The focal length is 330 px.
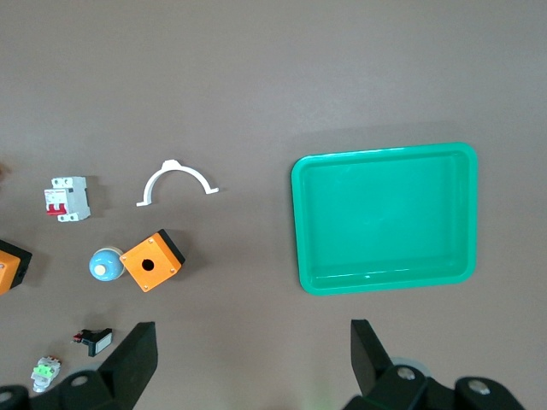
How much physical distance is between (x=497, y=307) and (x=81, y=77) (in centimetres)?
90.0

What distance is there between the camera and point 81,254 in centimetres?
63.5

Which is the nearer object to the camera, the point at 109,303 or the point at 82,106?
the point at 82,106

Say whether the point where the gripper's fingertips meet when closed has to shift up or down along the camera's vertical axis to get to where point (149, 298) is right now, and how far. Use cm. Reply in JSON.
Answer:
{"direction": "down", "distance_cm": 12.3}

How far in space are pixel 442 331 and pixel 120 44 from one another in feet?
2.673

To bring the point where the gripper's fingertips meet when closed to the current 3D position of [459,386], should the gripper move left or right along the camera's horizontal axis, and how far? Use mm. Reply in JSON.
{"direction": "right", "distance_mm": 65}

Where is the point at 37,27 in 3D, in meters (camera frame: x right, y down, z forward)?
(-0.409, -0.307, 0.563)

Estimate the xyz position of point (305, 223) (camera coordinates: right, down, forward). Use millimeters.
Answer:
(56, 32, 616)

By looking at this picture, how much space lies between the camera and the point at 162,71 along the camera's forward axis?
577mm

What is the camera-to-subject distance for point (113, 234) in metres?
0.628

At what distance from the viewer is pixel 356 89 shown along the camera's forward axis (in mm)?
583

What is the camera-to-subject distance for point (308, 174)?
61.0 centimetres

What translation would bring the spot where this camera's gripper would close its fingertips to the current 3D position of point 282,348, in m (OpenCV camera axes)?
(0.025, 0.229, 0.507)

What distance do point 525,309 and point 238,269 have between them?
1.898 feet

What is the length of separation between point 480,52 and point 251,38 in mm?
401

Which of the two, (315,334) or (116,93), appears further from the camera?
(315,334)

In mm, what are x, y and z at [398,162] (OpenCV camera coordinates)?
(226, -80, 606)

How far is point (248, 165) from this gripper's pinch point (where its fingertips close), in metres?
0.464

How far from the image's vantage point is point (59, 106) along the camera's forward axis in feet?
1.923

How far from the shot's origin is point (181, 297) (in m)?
0.651

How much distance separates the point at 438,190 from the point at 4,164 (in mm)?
806

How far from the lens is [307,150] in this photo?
1.976ft

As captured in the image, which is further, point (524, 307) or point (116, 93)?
point (524, 307)

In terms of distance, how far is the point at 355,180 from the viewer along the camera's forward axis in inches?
24.10

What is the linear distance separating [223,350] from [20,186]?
500 millimetres
